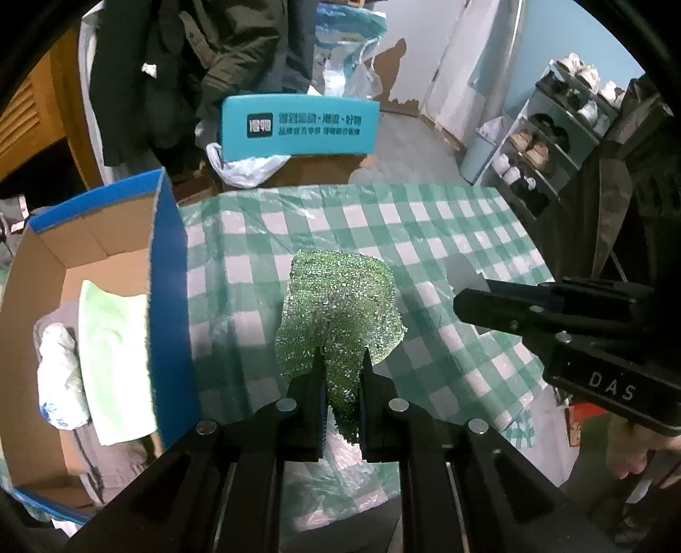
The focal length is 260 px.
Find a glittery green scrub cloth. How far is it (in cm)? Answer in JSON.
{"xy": [339, 304], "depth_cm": 12.1}
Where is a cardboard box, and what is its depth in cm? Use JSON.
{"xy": [121, 237], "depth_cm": 23.4}
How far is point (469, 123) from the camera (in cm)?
130.8
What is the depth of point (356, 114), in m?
0.485
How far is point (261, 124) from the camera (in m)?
0.421
